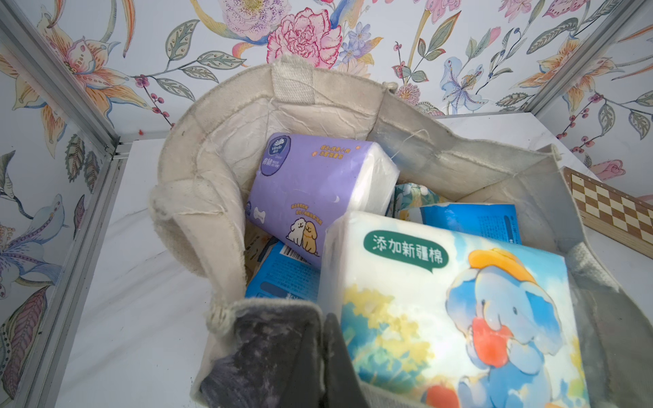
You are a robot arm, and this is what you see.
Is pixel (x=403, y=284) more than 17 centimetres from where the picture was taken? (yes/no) No
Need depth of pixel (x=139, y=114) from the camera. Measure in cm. About 49.7 centimetres
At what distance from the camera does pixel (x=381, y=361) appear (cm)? About 9.2 centimetres
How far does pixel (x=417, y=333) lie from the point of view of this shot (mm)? About 98 millimetres
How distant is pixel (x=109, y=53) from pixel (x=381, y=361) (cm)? About 59.2 centimetres
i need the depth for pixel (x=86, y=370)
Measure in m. About 0.292 metres
